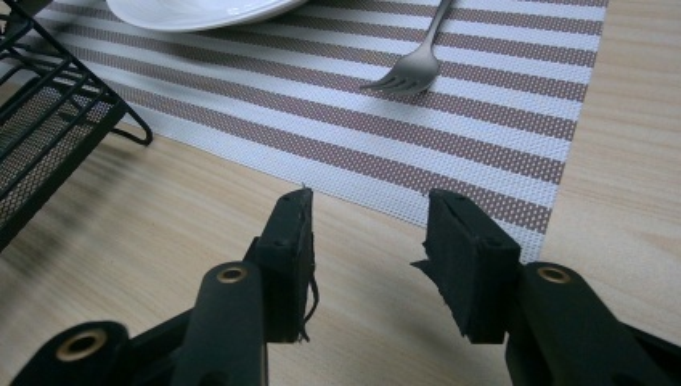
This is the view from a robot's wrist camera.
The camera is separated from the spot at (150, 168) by 189 millimetres.
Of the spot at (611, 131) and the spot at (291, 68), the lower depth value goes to the spot at (611, 131).
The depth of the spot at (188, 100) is 212 millimetres.
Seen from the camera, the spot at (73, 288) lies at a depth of 160 millimetres.
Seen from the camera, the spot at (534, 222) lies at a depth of 130 millimetres.
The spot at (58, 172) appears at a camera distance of 156 millimetres.
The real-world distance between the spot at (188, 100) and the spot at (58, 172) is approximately 81 millimetres.
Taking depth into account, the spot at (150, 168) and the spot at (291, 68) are 97 millimetres apart.
